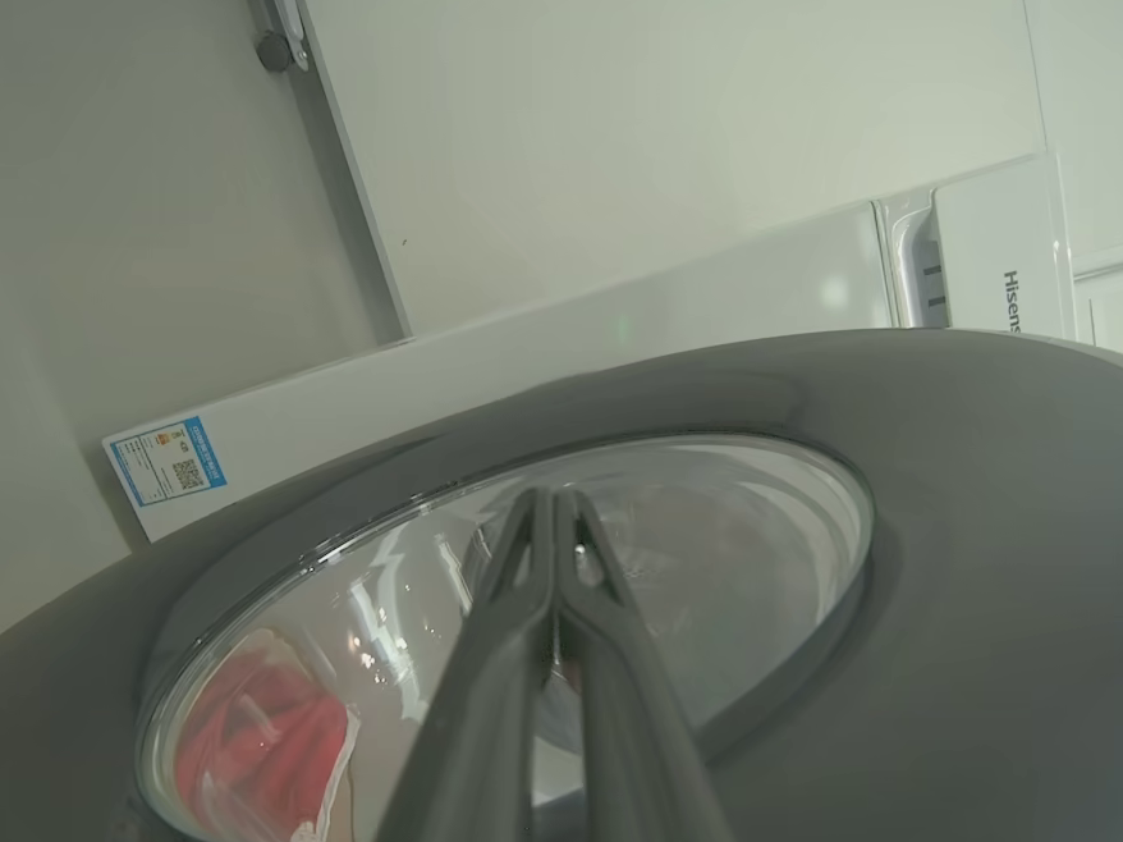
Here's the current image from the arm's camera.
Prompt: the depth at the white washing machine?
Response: 0.455 meters

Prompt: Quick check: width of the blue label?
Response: 0.064 meters

